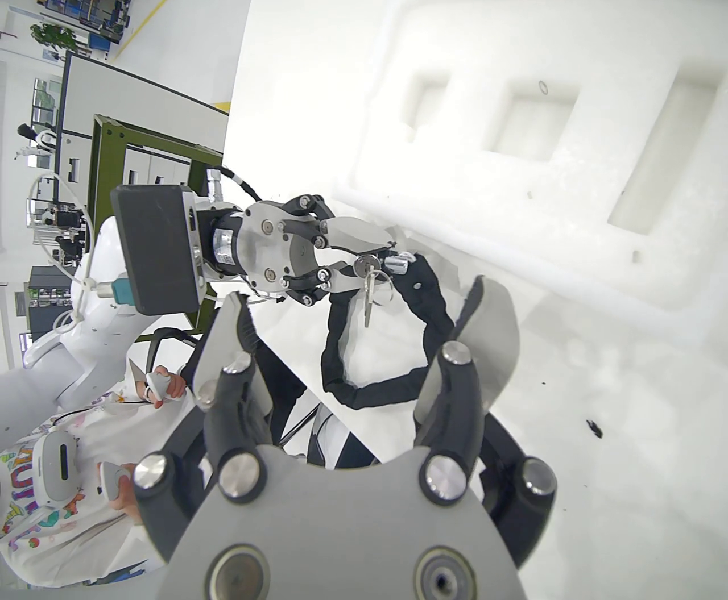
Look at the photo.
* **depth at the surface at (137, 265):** 13 centimetres.
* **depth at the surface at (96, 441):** 59 centimetres.
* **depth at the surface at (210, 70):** 197 centimetres.
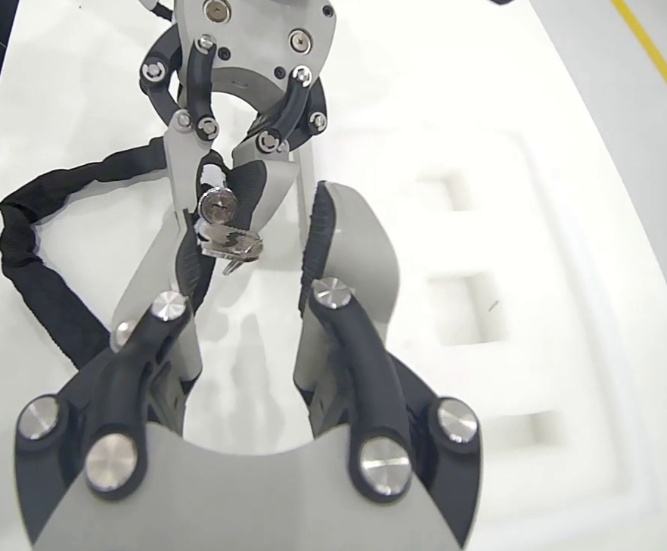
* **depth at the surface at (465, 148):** 31 centimetres.
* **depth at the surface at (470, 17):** 40 centimetres.
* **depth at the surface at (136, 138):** 28 centimetres.
